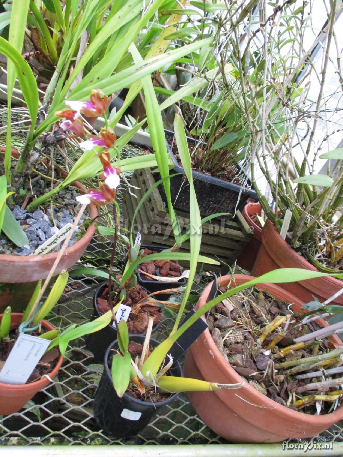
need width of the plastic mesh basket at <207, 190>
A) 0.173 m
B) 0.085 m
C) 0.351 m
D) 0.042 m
A) 0.173 m
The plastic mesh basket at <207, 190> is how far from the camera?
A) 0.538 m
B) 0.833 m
B) 0.833 m
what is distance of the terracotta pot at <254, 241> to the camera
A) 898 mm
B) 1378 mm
A) 898 mm
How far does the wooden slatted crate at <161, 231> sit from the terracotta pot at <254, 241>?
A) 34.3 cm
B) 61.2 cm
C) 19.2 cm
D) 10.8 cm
C) 19.2 cm
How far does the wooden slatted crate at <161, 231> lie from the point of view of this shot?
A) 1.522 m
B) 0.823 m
B) 0.823 m
